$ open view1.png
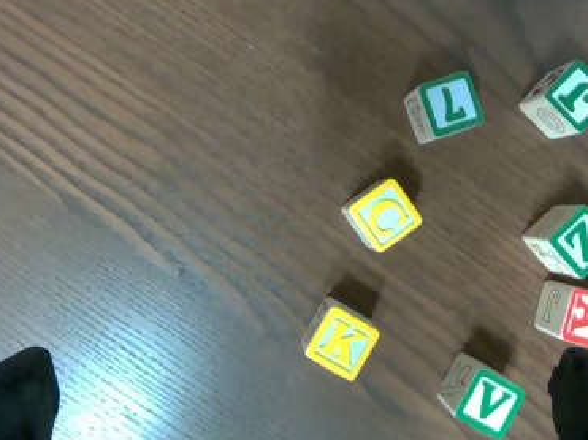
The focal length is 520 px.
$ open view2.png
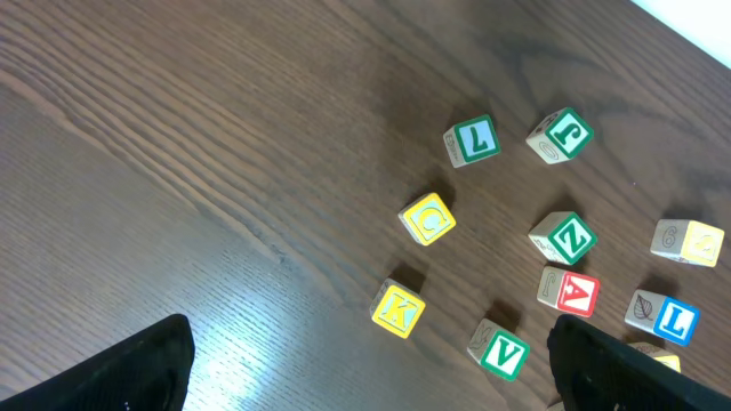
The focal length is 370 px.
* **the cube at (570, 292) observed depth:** 0.280 meters
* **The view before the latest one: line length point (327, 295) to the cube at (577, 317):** 0.138 meters
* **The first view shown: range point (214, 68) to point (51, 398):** 0.237 meters
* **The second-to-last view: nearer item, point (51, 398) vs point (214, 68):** point (51, 398)
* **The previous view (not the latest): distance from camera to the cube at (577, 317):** 0.280 meters
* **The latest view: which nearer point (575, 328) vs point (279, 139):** point (575, 328)
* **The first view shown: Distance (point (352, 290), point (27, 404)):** 0.232 meters
